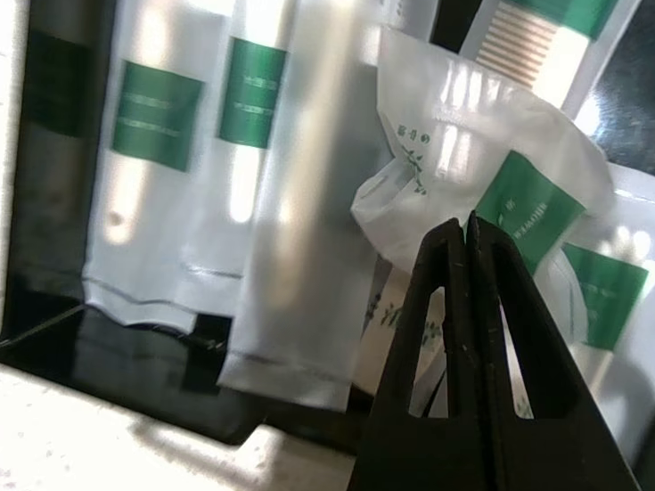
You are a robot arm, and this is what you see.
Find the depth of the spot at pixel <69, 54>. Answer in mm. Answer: 192 millimetres
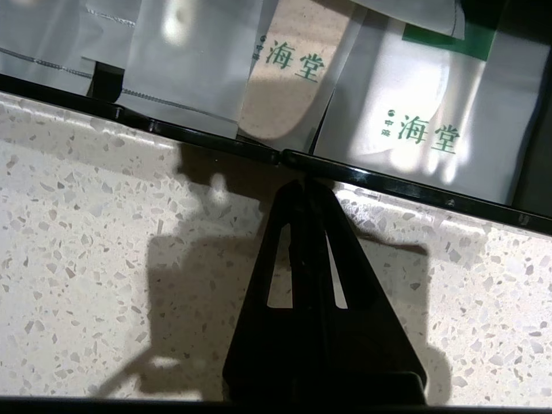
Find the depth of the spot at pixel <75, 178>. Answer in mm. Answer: 154 millimetres
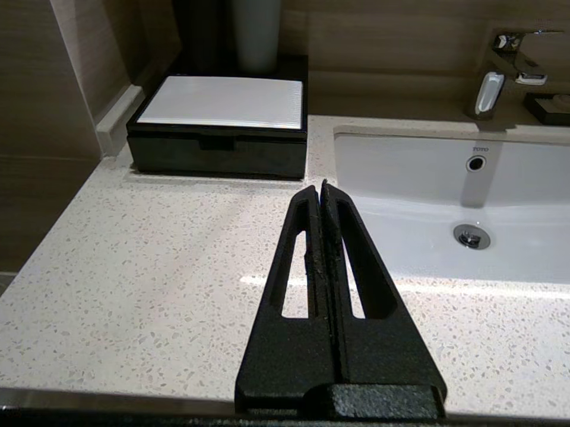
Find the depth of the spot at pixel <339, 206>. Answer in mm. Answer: 115 millimetres
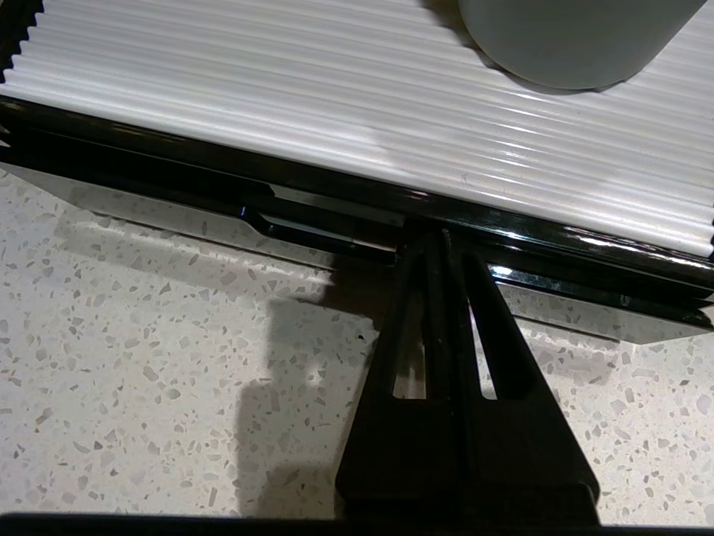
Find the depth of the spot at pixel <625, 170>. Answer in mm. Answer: 116 millimetres
